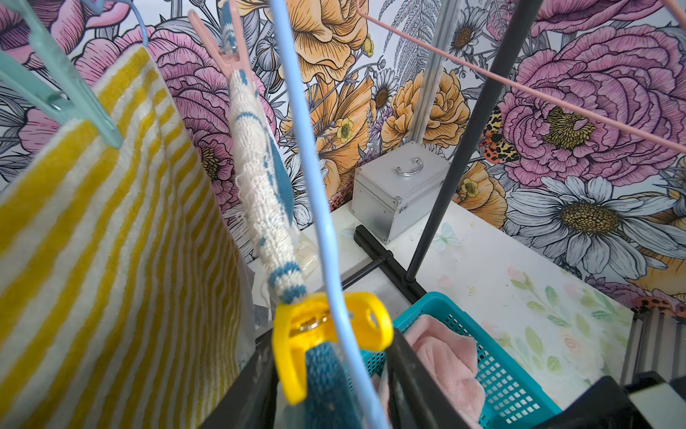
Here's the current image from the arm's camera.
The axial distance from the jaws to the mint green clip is six centimetres.
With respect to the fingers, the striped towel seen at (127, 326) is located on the left.
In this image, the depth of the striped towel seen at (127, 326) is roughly thirteen centimetres.
